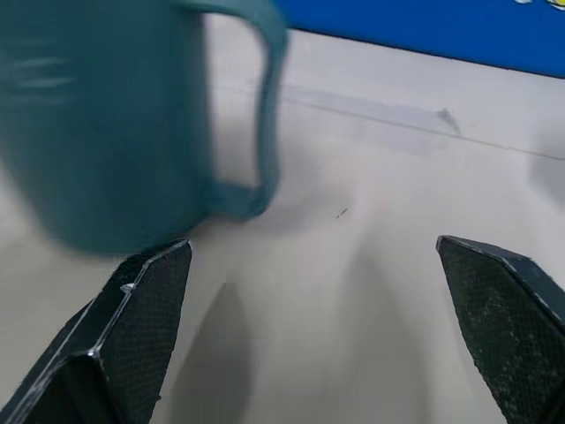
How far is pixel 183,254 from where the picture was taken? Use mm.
91 millimeters.
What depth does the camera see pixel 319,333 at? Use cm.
10.7 centimeters.
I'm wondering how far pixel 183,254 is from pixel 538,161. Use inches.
7.8 inches.
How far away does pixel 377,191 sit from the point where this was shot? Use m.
0.159 meters.
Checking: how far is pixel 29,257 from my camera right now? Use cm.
12.1 centimeters.
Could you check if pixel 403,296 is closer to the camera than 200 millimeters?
Yes.
